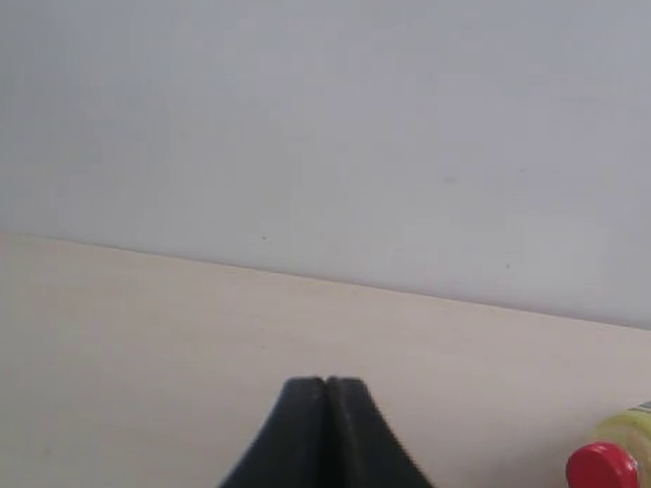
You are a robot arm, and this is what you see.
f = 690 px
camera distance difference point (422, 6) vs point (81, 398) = 11.1 centimetres
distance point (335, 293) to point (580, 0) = 34.1 centimetres
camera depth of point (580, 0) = 58.1 centimetres
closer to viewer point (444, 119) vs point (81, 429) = point (81, 429)
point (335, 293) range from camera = 68.8 centimetres
